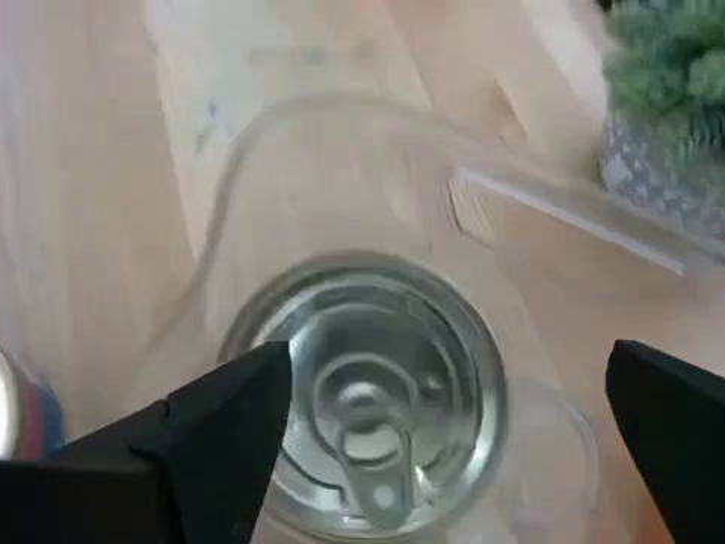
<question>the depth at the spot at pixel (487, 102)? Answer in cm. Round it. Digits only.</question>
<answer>28</answer>
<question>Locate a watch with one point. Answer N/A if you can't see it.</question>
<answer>N/A</answer>
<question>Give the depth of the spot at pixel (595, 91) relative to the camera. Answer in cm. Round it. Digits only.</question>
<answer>30</answer>
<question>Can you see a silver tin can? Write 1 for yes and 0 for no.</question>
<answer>1</answer>
